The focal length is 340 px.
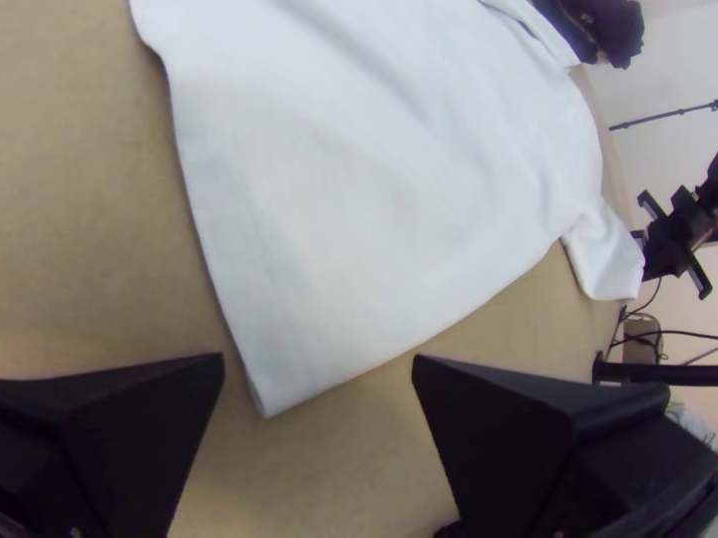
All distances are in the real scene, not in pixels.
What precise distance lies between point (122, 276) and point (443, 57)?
259 millimetres

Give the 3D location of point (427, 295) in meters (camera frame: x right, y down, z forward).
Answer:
(0.038, 0.014, 0.186)

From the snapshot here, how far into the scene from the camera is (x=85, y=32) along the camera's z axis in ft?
0.28

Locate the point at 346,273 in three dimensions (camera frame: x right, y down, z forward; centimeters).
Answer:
(-0.6, 0.2, 15.6)

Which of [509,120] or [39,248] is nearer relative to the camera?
[39,248]

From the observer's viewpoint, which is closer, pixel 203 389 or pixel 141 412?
pixel 141 412

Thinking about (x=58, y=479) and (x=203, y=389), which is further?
(x=203, y=389)

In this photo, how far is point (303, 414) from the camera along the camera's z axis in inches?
5.41

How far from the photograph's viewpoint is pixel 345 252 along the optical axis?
6.15 inches

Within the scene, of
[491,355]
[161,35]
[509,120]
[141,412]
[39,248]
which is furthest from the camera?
[509,120]

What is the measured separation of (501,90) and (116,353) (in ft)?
1.15

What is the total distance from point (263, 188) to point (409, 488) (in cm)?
18.1

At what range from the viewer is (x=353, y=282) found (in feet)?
0.52

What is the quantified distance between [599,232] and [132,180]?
47.6cm

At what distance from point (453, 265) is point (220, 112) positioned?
15.1 cm

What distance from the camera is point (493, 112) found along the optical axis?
0.845 feet

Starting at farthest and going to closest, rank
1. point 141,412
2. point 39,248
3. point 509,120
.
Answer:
point 509,120 → point 39,248 → point 141,412

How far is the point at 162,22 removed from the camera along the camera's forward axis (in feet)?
0.36

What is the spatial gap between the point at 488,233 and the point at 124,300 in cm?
21.7

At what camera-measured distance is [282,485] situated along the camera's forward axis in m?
0.13

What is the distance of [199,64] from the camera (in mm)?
120

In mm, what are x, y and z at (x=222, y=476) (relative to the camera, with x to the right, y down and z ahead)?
(-53, 85, 113)

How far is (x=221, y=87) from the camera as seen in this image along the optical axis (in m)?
0.13
